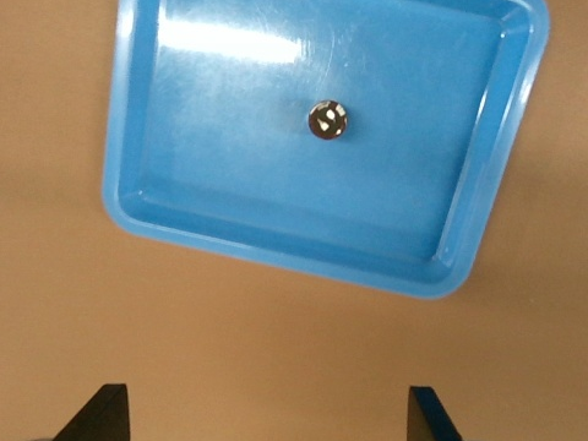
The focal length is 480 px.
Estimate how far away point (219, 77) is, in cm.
41.2
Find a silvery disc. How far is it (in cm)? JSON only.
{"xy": [327, 119], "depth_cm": 37.2}
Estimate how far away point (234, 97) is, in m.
0.416
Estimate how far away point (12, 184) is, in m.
0.454
